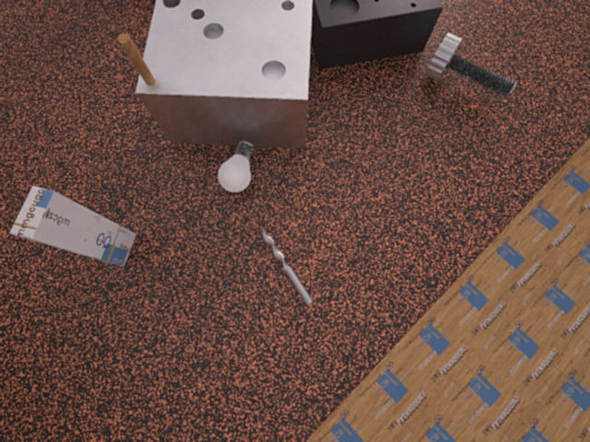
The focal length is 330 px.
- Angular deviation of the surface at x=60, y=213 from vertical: 0°
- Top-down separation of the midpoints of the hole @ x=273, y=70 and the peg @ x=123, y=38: 9.0 centimetres
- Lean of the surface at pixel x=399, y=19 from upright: 1°
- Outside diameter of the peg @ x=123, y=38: 0.7 centimetres
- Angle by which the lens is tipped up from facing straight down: 17°
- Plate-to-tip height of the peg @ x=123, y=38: 3.8 centimetres
